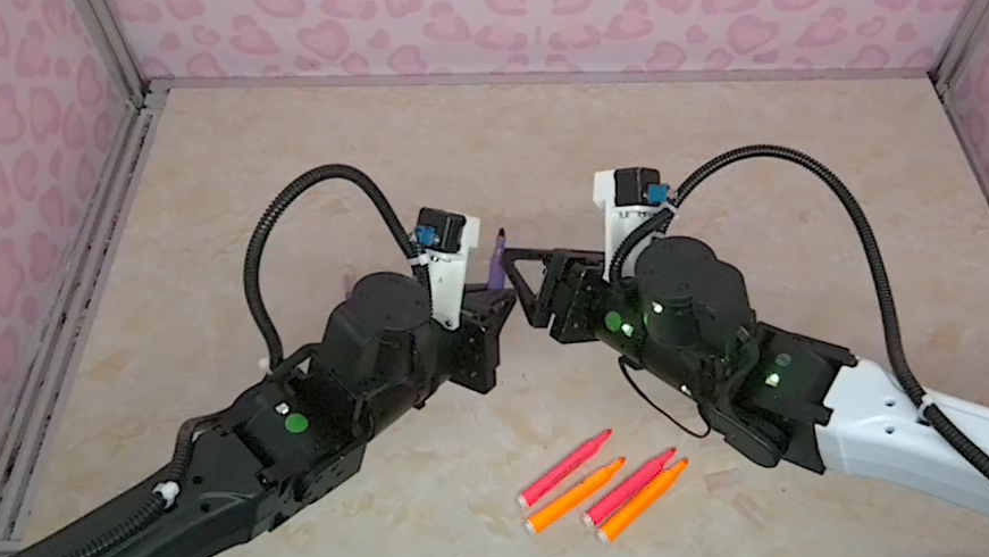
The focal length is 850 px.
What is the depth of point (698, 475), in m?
0.868
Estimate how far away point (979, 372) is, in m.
0.952
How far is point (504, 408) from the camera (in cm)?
92.1
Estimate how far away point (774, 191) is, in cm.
110.4
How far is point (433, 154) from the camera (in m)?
1.159
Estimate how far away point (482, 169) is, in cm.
113.8
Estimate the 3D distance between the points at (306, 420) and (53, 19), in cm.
74.8
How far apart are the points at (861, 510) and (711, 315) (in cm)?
45.1
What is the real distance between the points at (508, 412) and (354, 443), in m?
0.368
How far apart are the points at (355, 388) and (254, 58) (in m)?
0.769
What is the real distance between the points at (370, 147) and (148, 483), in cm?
68.3
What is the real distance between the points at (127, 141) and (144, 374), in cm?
39.3
